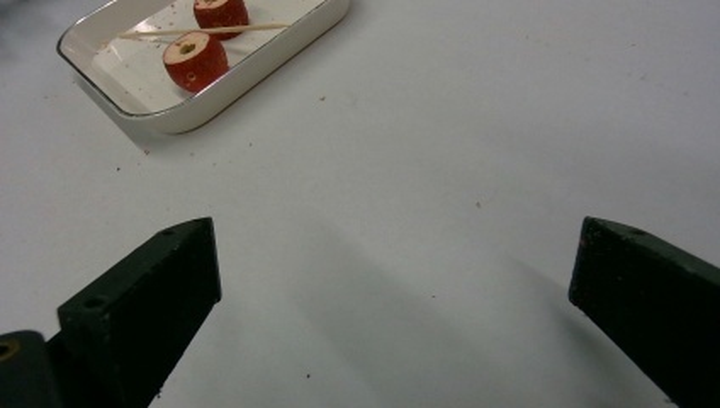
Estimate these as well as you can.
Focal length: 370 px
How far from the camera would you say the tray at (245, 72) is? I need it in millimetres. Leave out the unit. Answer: 177
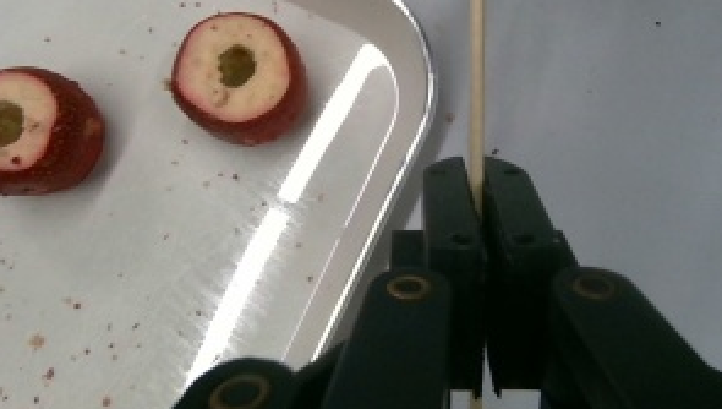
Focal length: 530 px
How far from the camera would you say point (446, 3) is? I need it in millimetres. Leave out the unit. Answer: 145
